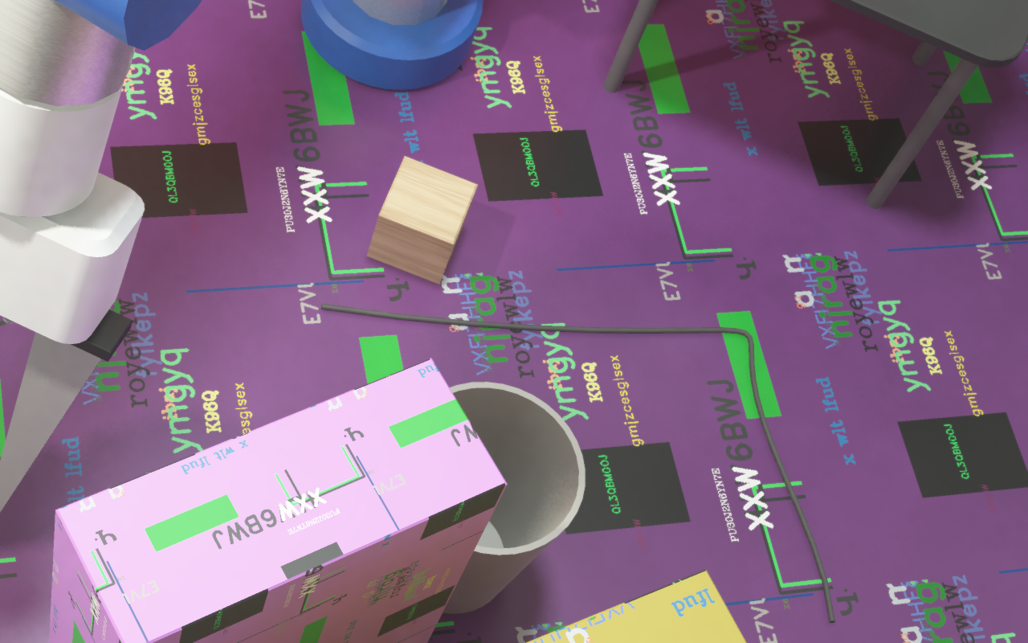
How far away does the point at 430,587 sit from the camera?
78.5cm

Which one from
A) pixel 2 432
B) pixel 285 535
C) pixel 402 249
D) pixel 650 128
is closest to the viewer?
pixel 285 535

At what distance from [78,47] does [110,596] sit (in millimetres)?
189

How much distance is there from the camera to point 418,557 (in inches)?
29.08

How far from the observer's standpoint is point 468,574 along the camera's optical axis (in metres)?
0.858

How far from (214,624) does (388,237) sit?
35.3 centimetres

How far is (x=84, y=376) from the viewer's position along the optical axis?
74.1cm

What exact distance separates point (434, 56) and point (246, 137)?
0.371ft

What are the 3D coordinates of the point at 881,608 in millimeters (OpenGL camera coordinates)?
(188, -147, -974)

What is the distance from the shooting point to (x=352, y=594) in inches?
28.89

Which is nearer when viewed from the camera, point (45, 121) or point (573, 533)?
point (45, 121)

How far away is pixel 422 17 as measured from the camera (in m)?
1.053

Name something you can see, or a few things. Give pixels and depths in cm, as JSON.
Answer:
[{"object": "block", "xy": [422, 219], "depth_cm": 98.2}]

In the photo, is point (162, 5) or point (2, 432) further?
point (2, 432)

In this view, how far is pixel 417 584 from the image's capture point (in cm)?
77.0

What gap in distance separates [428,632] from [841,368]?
317 millimetres

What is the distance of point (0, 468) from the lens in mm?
788

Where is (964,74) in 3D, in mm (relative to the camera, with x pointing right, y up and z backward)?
(238, 130, -1002)
